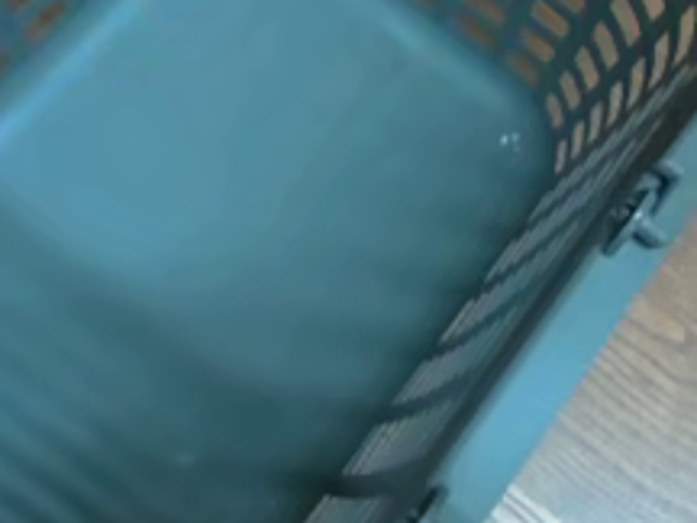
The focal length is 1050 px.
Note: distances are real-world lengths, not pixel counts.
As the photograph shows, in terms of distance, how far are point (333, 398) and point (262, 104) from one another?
0.152 metres

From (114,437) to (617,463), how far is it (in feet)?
0.795

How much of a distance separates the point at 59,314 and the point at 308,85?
160mm

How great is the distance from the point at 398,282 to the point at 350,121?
0.088 m

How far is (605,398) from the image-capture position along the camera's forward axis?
21.15 inches

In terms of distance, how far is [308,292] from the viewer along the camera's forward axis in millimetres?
522

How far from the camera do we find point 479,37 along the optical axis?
21.22 inches

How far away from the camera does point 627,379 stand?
1.772ft

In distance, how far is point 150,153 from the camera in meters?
0.538

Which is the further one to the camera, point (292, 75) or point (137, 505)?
point (292, 75)

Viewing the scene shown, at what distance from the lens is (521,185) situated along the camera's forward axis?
536mm

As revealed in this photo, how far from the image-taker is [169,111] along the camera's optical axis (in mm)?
543

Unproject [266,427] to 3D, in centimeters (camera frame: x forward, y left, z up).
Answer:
(50.5, 3.6, -7.7)

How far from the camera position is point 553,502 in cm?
52.3

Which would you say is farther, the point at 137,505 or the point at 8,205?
the point at 8,205

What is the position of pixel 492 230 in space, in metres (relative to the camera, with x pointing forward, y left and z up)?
(0.531, -0.073, 0.015)

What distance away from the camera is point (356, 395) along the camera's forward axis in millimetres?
509

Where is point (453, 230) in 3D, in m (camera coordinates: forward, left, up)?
(0.531, -0.054, 0.015)

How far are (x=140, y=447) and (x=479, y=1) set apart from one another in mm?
262

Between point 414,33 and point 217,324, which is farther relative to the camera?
point 414,33

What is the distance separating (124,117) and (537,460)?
26.3 cm
